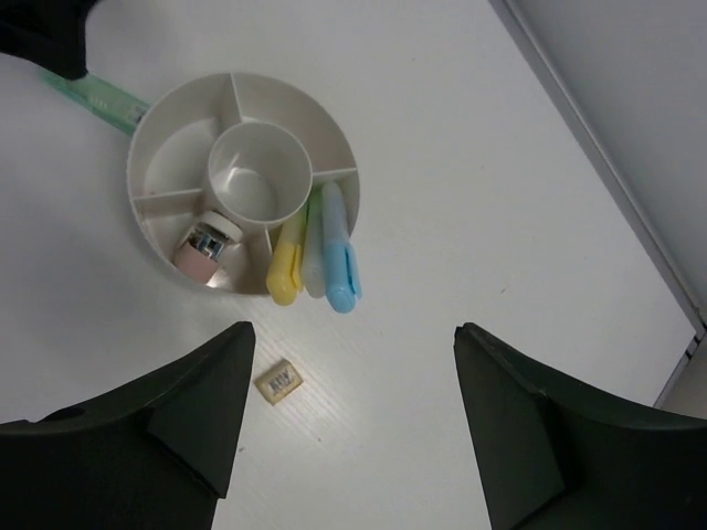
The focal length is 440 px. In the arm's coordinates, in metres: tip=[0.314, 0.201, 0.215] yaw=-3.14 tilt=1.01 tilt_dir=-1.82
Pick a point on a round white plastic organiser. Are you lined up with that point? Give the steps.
Round white plastic organiser: at (238, 77)
Spot straight below the gripper: (250, 324)
Error right in the picture ≈ -0.027 m
Error up in the picture ≈ 0.159 m
Picture right, in the arm's axes = (cos(yaw), sin(yaw)) = (cos(-3.14), sin(-3.14)) = (-1.000, -0.002)
Picture up, in the arm's axes = (-sin(yaw), cos(yaw)) = (0.002, -1.000)
Move = error right × picture right + error up × picture up = -0.027 × (-1.000, -0.002) + 0.159 × (0.002, -1.000) = (0.027, -0.159) m
New position = tip + move = (0.314, 0.201) + (0.027, -0.159) = (0.341, 0.042) m
Distance to move = √(0.027² + (-0.159)²) = 0.161 m
Lined up (within 0.02 m)? 0.161 ≥ 0.02, so no
